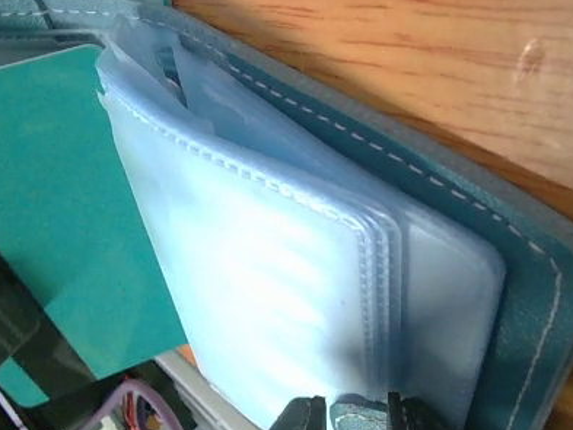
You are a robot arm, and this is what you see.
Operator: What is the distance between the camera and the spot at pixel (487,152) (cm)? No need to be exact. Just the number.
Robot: 6
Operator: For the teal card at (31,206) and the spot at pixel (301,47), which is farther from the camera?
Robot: teal card at (31,206)
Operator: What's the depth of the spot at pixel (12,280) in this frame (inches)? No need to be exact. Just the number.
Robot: 5
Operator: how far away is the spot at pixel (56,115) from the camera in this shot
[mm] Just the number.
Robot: 107
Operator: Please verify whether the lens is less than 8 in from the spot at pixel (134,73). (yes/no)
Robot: Yes.
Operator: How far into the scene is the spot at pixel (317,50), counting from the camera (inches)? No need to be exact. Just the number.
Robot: 3
